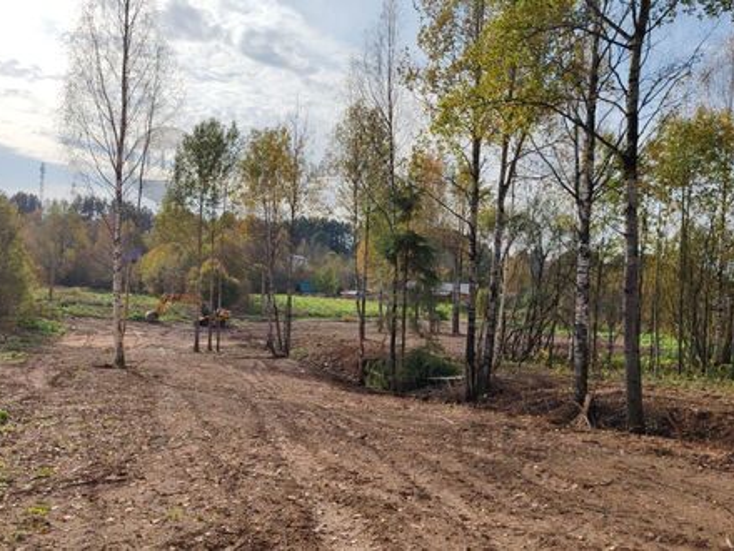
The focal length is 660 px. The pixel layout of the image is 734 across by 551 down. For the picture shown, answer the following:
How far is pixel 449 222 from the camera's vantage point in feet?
104

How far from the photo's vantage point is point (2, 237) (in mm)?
31464

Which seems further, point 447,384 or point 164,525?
point 447,384

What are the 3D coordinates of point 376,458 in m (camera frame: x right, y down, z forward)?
(0.13, 2.45, 8.84)

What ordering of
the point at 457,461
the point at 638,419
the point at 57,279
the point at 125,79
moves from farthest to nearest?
the point at 57,279, the point at 125,79, the point at 638,419, the point at 457,461

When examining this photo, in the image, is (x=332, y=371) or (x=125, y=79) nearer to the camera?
(x=125, y=79)

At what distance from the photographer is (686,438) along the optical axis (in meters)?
10.8

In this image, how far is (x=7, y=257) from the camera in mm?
31529

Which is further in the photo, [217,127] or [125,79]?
[217,127]

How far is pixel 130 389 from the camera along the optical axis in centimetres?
1596

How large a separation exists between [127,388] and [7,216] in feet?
63.3

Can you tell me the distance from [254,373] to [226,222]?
13.4 meters

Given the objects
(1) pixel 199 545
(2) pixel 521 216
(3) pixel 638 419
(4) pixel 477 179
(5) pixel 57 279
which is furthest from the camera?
(5) pixel 57 279

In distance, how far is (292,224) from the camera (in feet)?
97.7

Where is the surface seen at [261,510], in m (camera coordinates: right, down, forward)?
(-1.05, 2.35, 6.69)

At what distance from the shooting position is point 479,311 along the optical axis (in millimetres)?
38578

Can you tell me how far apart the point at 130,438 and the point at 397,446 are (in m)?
4.03

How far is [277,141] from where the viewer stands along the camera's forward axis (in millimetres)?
28880

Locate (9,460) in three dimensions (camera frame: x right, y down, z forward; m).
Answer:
(-4.42, 2.29, 8.51)

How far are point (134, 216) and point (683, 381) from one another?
69.1 ft

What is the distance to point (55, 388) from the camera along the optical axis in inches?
618

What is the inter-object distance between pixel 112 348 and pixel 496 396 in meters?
19.1

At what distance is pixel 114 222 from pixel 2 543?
51.2ft
